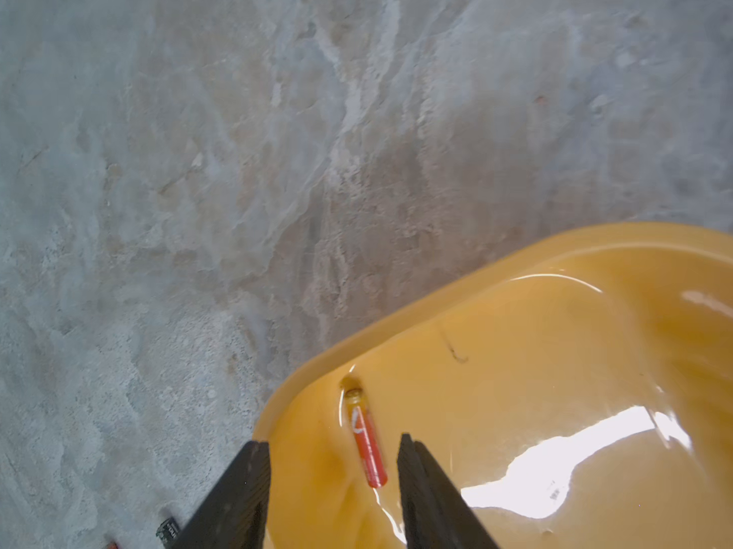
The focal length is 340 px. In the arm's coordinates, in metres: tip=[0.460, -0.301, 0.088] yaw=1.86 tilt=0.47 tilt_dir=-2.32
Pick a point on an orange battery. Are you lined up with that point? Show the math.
Orange battery: pixel (357, 405)
Spot straight below the gripper: (372, 363)
Error right in the picture ≈ -0.006 m
Error up in the picture ≈ -0.018 m
Picture right, in the arm's axes = (cos(yaw), sin(yaw)) = (cos(1.86), sin(1.86)) = (-0.285, 0.958)
Picture up, in the arm's axes = (-sin(yaw), cos(yaw)) = (-0.958, -0.285)
Move = error right × picture right + error up × picture up = -0.006 × (-0.285, 0.958) + (-0.018) × (-0.958, -0.285) = (0.019, -0.001) m
New position = tip + move = (0.460, -0.301) + (0.019, -0.001) = (0.479, -0.302) m
Distance to move = √(0.019² + (-0.001)²) = 0.019 m
Lined up (within 0.02 m)? 0.019 < 0.02, so yes
